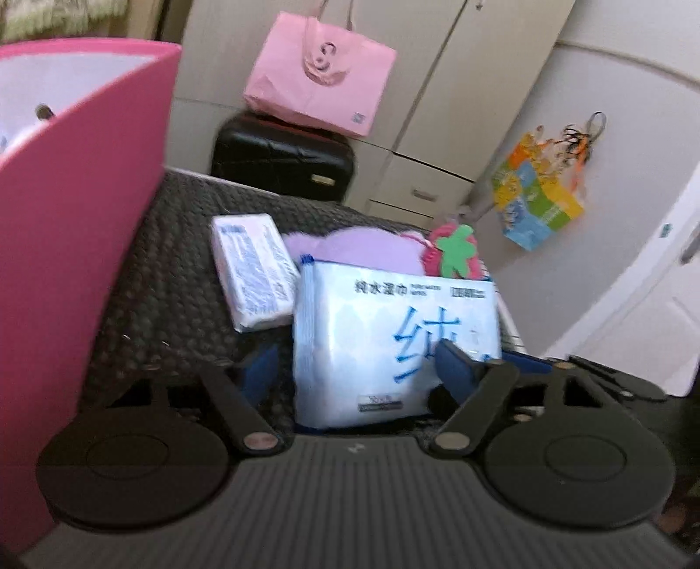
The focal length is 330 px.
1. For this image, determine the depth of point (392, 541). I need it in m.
0.036 meters.
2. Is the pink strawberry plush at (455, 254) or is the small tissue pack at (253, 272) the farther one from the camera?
The pink strawberry plush.
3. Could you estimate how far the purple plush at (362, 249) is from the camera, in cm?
20.0 centimeters.
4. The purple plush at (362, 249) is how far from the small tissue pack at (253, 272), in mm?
68 millimeters.
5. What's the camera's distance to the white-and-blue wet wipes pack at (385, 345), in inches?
5.9 inches.
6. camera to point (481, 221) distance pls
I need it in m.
1.052 meters.
